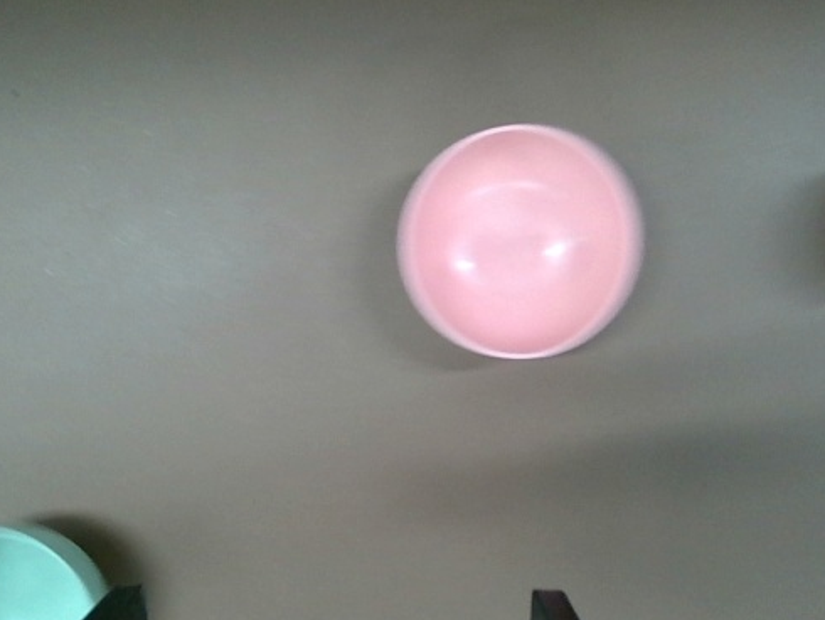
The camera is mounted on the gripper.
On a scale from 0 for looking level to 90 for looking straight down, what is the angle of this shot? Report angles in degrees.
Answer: 88°.
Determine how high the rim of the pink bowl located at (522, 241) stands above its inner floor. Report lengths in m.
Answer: 0.04 m.
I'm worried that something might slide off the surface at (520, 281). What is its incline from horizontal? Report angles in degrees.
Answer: 8°.
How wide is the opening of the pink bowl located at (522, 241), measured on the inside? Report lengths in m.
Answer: 0.13 m.
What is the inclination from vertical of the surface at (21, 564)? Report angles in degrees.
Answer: 73°.
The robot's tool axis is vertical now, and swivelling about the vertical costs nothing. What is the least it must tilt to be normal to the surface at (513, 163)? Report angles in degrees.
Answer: 44°.
